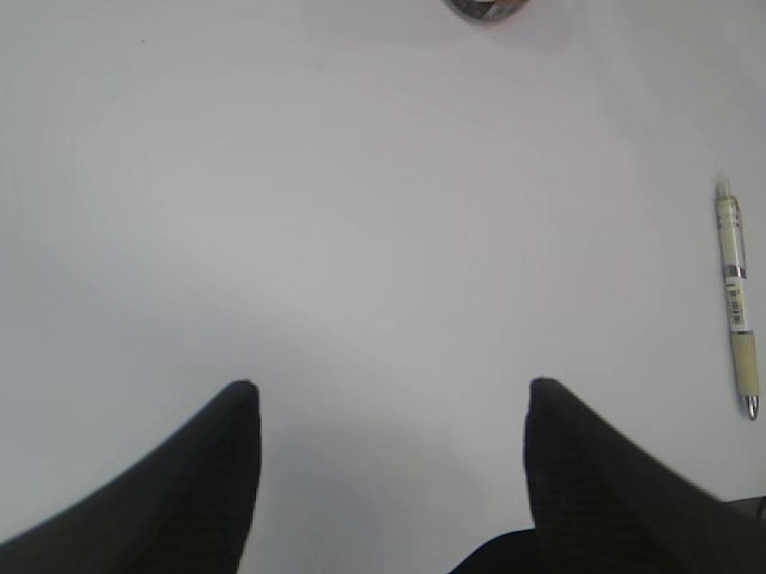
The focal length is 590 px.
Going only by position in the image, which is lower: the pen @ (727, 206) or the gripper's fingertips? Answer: The gripper's fingertips.
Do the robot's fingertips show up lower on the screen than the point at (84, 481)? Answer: No.
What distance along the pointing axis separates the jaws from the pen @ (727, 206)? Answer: 24.5 centimeters.
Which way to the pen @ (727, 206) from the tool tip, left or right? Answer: Right.
